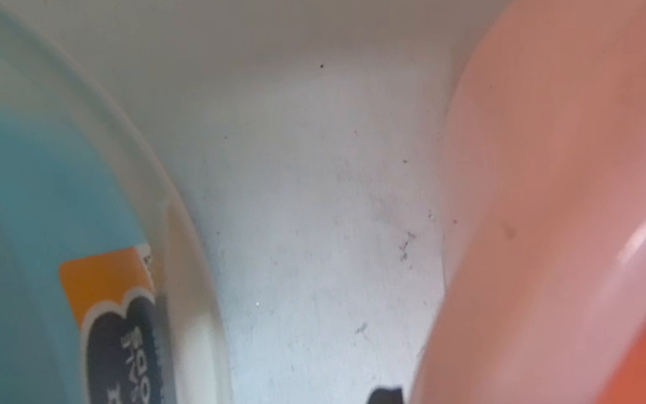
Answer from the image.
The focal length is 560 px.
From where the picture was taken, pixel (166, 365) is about 6.5 inches away.
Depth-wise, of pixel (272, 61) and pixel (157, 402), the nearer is pixel (157, 402).
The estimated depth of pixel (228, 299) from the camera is 10.6 inches.
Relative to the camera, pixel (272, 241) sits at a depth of 10.5 inches.
